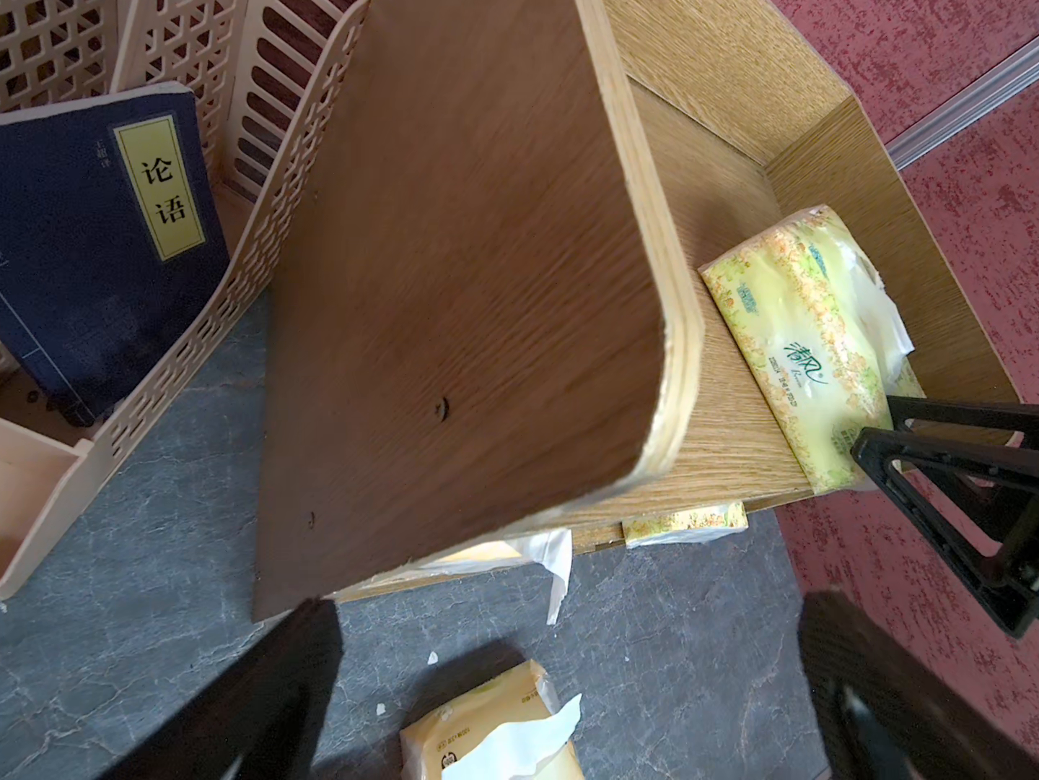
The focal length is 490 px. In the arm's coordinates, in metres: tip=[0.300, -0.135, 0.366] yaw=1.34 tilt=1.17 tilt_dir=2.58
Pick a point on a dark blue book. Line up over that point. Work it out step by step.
Dark blue book: at (58, 237)
Going straight down, the gripper lands at: (251, 671)
Error right in the picture ~ -0.174 m
Error up in the picture ~ 0.183 m
Picture right, in the arm's axes = (cos(yaw), sin(yaw)) = (cos(1.34), sin(1.34)) = (0.229, 0.973)
Picture up, in the arm's axes = (-sin(yaw), cos(yaw)) = (-0.973, 0.229)
Move = error right * picture right + error up * picture up = -0.174 * (0.229, 0.973) + 0.183 * (-0.973, 0.229) = (-0.218, -0.127) m
New position = tip + move = (0.300, -0.135) + (-0.218, -0.127) = (0.082, -0.262) m
Length of the move = sqrt((-0.218)**2 + (-0.127)**2) = 0.252 m
Already lined up (within 0.02 m)? 0.252 >= 0.02, so no
